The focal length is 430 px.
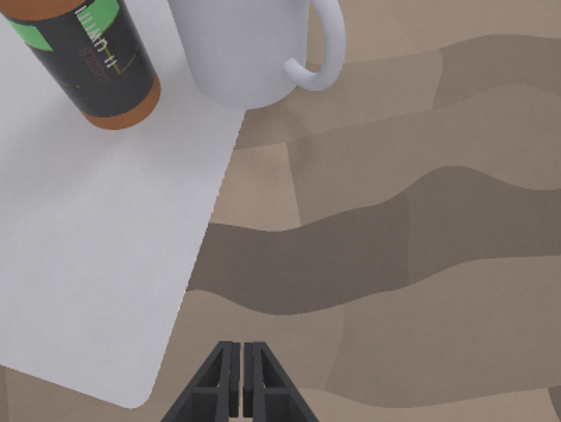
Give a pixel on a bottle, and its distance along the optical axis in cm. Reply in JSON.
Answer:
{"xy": [66, 14], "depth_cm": 18.1}

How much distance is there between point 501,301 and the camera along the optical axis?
0.748 feet

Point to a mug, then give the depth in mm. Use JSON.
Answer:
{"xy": [247, 7], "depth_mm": 193}

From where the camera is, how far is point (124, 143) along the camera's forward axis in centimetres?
26.3

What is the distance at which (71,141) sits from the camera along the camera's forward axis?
265 mm

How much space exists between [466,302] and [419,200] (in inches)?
2.31

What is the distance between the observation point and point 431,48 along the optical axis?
28.4 cm

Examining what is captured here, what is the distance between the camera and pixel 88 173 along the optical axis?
0.841 ft

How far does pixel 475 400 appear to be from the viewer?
0.213 m

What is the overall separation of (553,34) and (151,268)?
0.295 meters

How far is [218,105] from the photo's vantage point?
272 millimetres

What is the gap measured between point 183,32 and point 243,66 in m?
0.037

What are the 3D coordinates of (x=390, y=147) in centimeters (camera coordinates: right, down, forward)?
(6.5, -3.8, 26.0)

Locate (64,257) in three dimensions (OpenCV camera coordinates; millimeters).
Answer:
(-124, 27, 238)

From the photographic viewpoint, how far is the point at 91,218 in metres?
0.246
